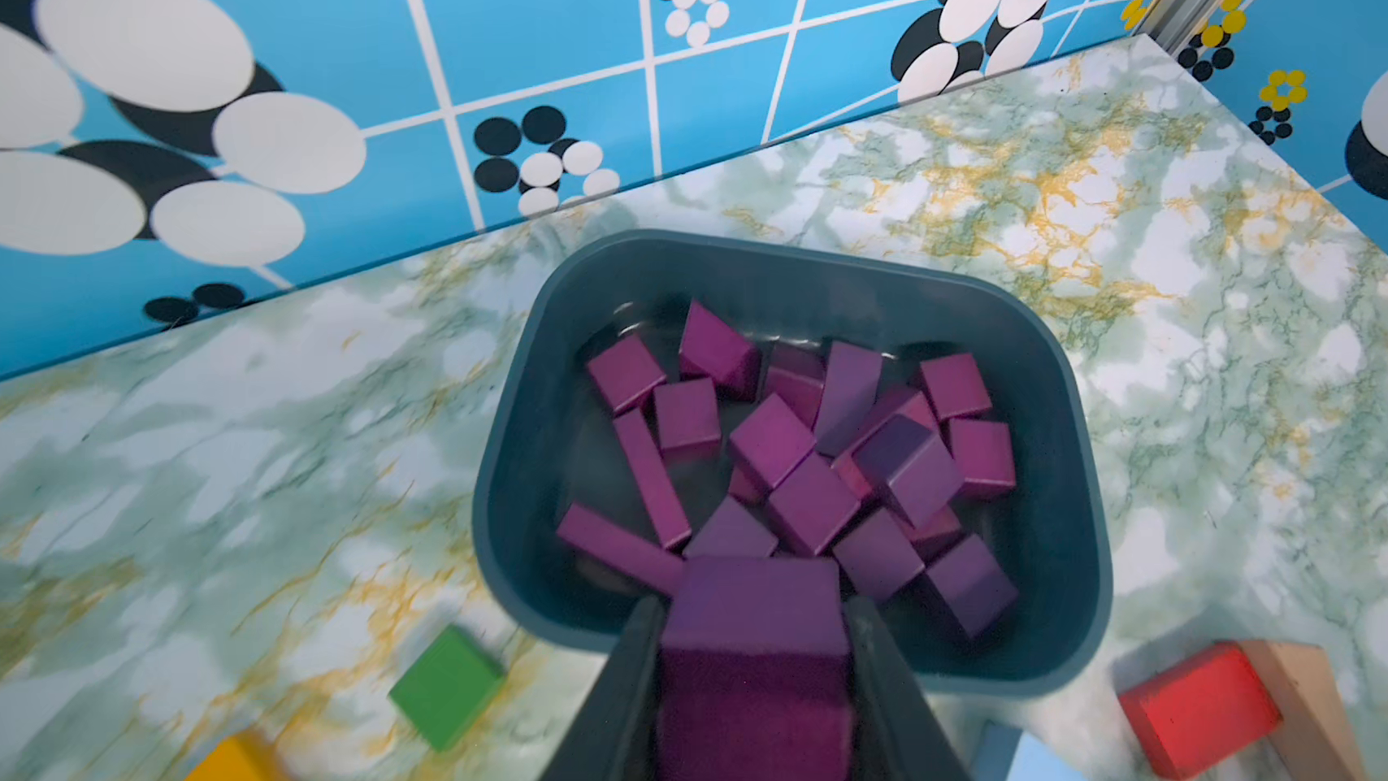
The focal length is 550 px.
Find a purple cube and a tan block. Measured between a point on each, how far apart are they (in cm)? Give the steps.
Purple cube: at (877, 557), depth ≈ 24.2 cm
Tan block: at (1316, 743), depth ≈ 23.0 cm
Difference in the image plane ≈ 19.4 cm
Depth difference = 24.2 - 23.0 = 1.2 cm
Total distance = sqrt(difference in the image plane^2 + depth difference^2) = sqrt(19.4^2 + 1.2^2) = 19.4 cm
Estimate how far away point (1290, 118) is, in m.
0.478
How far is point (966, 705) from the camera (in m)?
0.241
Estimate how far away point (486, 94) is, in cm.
28.1
